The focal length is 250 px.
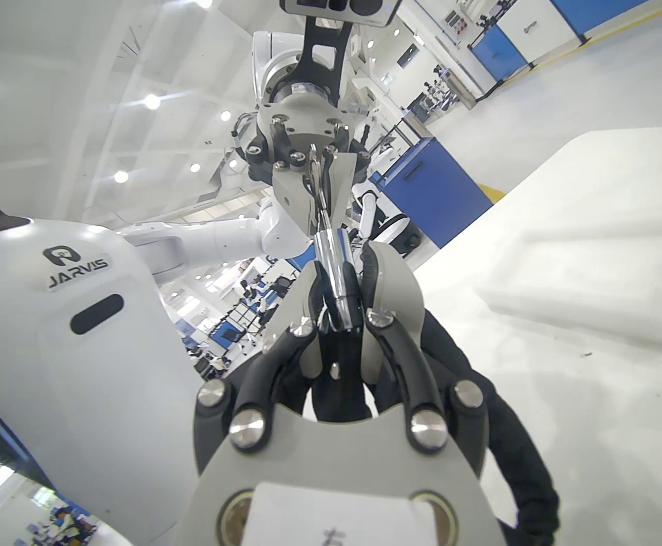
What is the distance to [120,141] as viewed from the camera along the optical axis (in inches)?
138.91

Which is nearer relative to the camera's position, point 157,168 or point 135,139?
point 135,139

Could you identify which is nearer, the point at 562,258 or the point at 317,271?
the point at 317,271

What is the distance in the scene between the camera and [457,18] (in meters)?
4.495

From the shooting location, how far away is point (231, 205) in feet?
21.345

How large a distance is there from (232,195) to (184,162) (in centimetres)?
152.0

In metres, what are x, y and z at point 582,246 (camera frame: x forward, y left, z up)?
(0.358, -0.362, 0.025)

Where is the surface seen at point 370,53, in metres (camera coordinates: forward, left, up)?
(5.858, -0.771, 5.126)

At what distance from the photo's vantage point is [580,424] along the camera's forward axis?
0.232 metres

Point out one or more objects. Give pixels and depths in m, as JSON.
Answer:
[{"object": "key", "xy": [317, 178], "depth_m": 0.149}, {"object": "chrome cylinder", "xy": [336, 282], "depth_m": 0.107}]

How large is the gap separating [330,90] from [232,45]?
5259 millimetres

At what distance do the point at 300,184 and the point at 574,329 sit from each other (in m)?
0.373

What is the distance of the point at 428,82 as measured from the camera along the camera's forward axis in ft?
19.287

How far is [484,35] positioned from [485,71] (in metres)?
0.642

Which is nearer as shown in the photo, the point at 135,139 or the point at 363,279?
the point at 363,279

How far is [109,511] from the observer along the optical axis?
24.4 cm

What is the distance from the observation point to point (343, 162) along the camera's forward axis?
16.2cm

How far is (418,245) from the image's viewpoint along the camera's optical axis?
2783 mm
